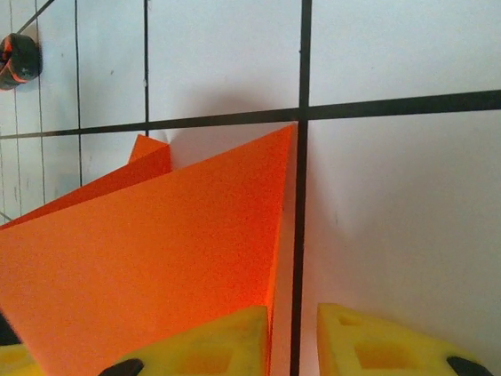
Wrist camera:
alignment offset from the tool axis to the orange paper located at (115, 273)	0.053 metres left, then 0.003 metres up.
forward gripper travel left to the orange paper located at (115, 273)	0.016 metres.
